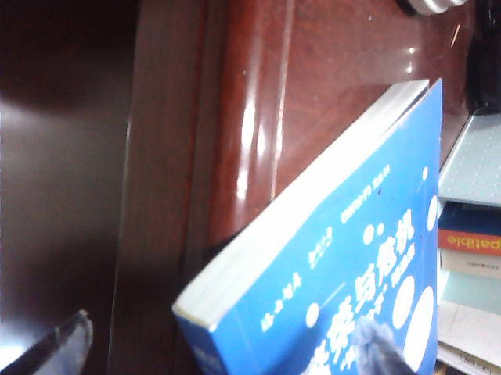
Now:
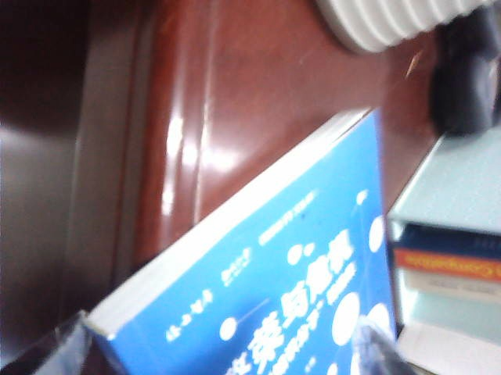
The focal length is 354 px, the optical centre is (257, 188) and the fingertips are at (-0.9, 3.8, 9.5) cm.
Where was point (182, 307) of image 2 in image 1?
[275, 292]
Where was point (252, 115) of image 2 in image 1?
[325, 77]
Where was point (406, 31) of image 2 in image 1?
out of view
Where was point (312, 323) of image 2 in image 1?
[378, 307]
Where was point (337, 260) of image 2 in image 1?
[401, 241]
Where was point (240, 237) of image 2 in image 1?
[326, 214]
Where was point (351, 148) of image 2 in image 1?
[420, 122]
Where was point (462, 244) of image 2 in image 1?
out of view
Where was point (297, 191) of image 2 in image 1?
[375, 165]
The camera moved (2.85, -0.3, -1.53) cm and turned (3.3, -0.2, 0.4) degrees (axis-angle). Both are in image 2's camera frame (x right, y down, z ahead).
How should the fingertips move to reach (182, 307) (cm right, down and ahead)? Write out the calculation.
In image 1: (275, 292)
Lens distortion: small
Corrected for the turn = (275, 292) rotated by (-3.3, 0.2, -0.4) degrees = (277, 314)
Disparity in x = 277 − 182 = 95 px
Pixels from centre = 277 − 257 = 20 px
Depth = (focal length × move right − pixels from centre × move ahead) / disparity = (354 × 2.85 − 20 × (-1.53)) / 95 = (1008.9 − (-30.6)) / 95 = 1039.5 / 95 = 10.9 cm
Right of the camera = (x − centre x) × depth / focal length = (182 − 257) × 10.9 / 354 = -2.3 cm
Down from the camera = (y − centre y) × depth / focal length = (307 − 188) × 10.9 / 354 = 3.7 cm
Offset = (right, down, depth) − fingertips = (-2.3, 3.7, 10.9) − (-0.9, 3.8, 9.5) = (-1.4, -0.1, 1.4) cm
Would the fingertips close on that exact spot? maybe
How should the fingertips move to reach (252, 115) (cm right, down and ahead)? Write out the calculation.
In image 1: (325, 77)
Lens distortion: small
Corrected for the turn = (325, 77) rotated by (-3.3, 0.2, -0.4) degrees = (324, 98)
Disparity in x = 324 − 252 = 72 px
Pixels from centre = 324 − 257 = 67 px
Depth = (focal length × move right − pixels from centre × move ahead) / disparity = (354 × 2.85 − 67 × (-1.53)) / 72 = (1008.9 − (-102.51)) / 72 = 1111.41 / 72 = 15.4 cm
Right of the camera = (x − centre x) × depth / focal length = (252 − 257) × 15.4 / 354 = -0.2 cm
Down from the camera = (y − centre y) × depth / focal length = (115 − 188) × 15.4 / 354 = -3.2 cm
Offset = (right, down, depth) − fingertips = (-0.2, -3.2, 15.4) − (-0.9, 3.8, 9.5) = (0.7, -7.0, 5.9) cm
Would the fingertips close on that exact spot? no
